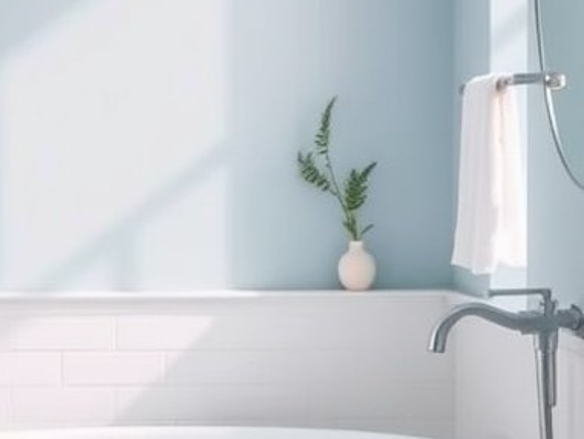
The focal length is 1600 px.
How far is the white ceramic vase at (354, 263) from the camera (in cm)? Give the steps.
Edge pixels: (357, 240), (357, 292)
Actual span ≈ 13.7 cm
Span in pixels = 292 - 240 = 52 px
Depth = focal length × actual span / span in pixels = 1600 × 13.7 / 52 = 421.5 cm
